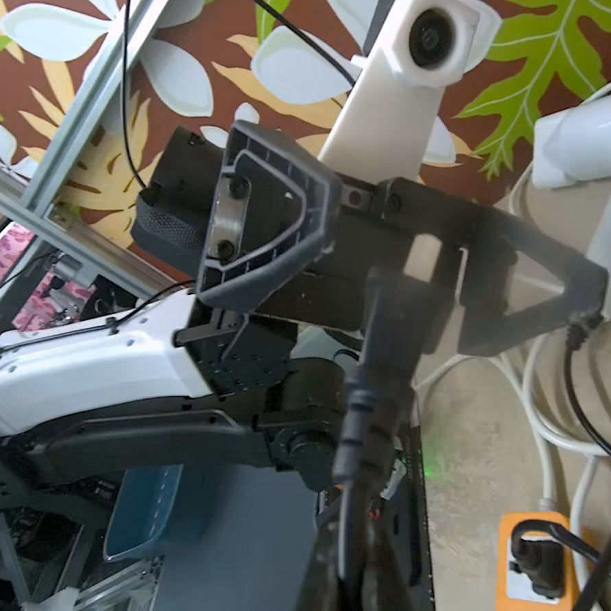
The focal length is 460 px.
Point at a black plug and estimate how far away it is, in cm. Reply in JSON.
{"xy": [539, 554], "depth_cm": 26.4}
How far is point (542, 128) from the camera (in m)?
0.462
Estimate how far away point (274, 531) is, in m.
0.544
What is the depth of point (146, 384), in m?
0.328
